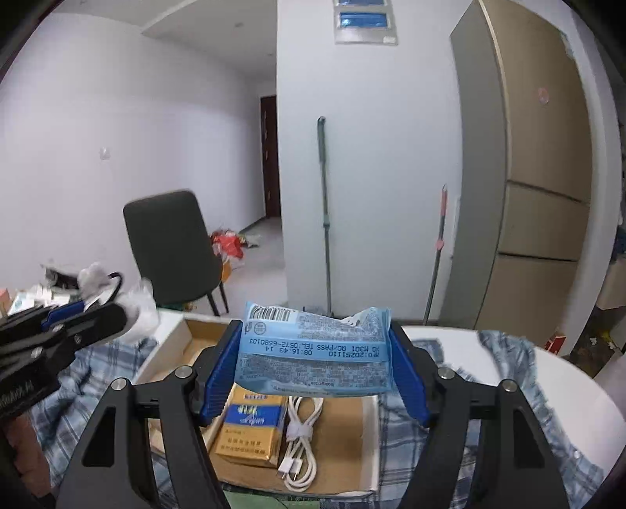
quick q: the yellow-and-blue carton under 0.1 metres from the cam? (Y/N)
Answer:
N
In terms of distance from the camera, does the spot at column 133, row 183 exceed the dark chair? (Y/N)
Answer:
Y
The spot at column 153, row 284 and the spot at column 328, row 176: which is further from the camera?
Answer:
The spot at column 328, row 176.
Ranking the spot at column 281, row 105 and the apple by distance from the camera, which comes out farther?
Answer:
I can't see the apple here.
